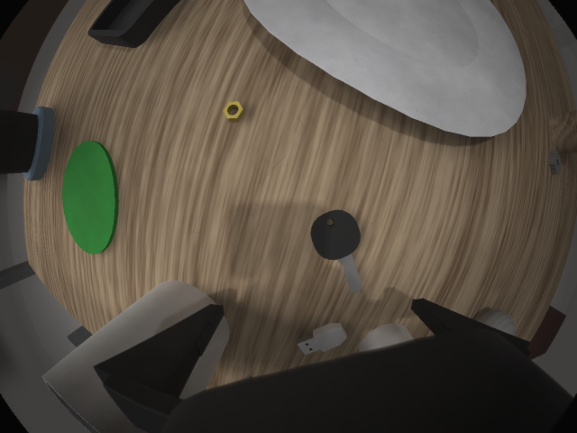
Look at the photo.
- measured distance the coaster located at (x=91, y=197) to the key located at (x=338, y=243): 182 millimeters
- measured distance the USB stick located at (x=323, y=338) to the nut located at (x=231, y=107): 142 millimeters
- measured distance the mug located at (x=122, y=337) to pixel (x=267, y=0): 189 millimeters
